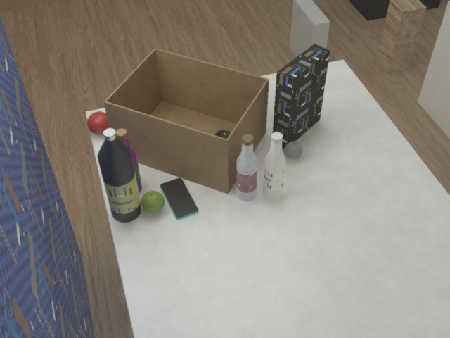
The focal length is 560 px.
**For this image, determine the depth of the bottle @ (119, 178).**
4.8 feet.

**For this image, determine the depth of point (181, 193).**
5.5 feet.

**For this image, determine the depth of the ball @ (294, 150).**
5.7 feet.

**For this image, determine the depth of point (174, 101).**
6.4 feet.

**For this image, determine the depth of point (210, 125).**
6.2 feet.

